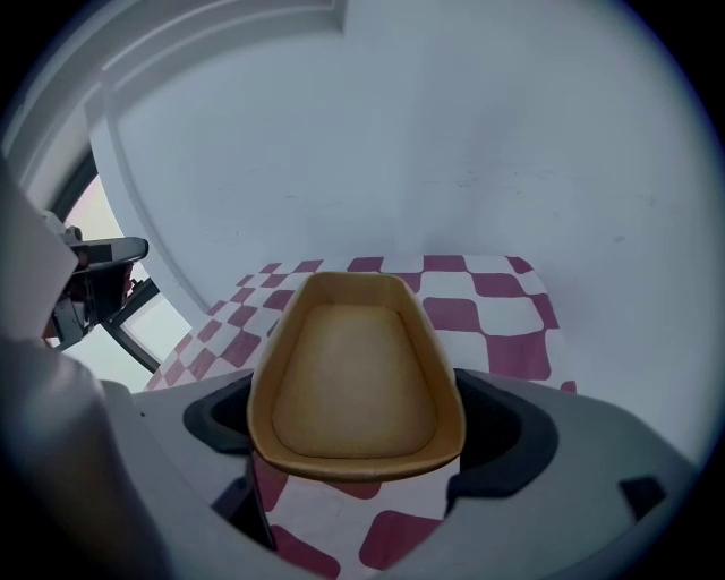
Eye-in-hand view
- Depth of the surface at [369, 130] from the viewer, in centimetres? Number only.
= 51.0
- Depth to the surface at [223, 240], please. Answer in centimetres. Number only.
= 51.9
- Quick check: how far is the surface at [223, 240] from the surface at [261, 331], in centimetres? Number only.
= 45.8
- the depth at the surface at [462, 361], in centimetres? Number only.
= 17.8
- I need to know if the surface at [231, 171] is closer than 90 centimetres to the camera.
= yes
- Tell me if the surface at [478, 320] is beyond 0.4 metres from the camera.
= no
